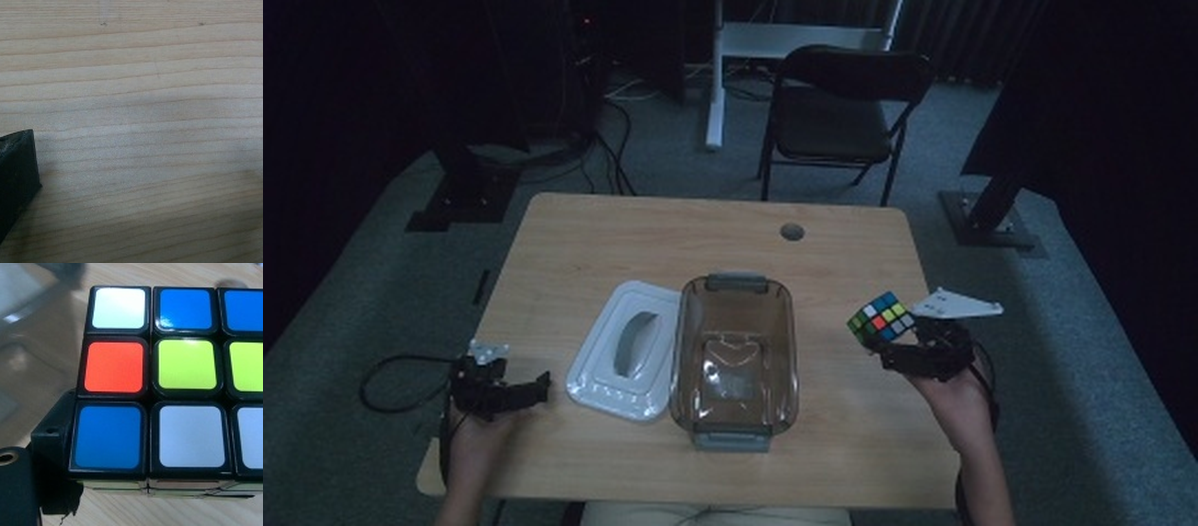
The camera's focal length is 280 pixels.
**I'd like the distance from the camera to the spot at x=243, y=448. Tell me briefly.**
It's roughly 6.9 centimeters from the lens.

**Between the spot at x=132, y=380 and the cube located at x=187, y=378, how far is it? Tell me briefly.**
Around 1.5 centimeters, point to point.

**How much distance separates the camera from the cube located at x=187, y=378? Tell me briefly.**
About 7.7 centimeters from the camera.

**distance camera the spot at x=229, y=354
Tell me briefly.**
Estimated at 7.9 centimeters.

**Can you measure the spot at x=99, y=313 to the spot at x=199, y=408? Tell me briefly.**
Somewhere around 4.3 centimeters.

**From the camera's point of view, is the spot at x=239, y=475 or the spot at x=99, y=313 farther away? Tell me briefly.**
The spot at x=99, y=313 lies farther out.

